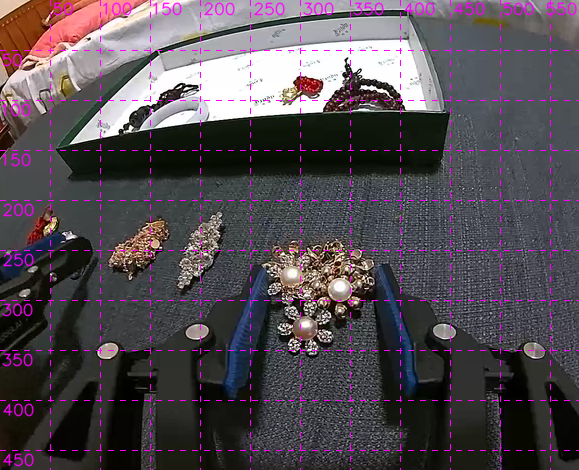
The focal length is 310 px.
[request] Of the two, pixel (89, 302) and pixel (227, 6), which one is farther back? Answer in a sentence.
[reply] Comparing how far pixel (89, 302) and pixel (227, 6) are from the camera, the farther is pixel (227, 6).
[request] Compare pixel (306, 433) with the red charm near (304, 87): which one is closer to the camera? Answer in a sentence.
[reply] In the depth comparison of pixel (306, 433) and the red charm near (304, 87), the closer one is pixel (306, 433).
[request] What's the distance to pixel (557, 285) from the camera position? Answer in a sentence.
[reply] Measured from the camera, pixel (557, 285) is 10.2 centimetres away.
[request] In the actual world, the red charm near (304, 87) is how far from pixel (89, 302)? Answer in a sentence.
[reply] Between the red charm near (304, 87) and pixel (89, 302), the distance is 22.3 centimetres.
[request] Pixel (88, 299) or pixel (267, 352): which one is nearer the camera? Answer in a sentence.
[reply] Looking at pixel (88, 299) and pixel (267, 352), the camera sits closer to pixel (267, 352).
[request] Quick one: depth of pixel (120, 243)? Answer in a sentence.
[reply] The picture puts pixel (120, 243) at a depth of 18.3 centimetres.
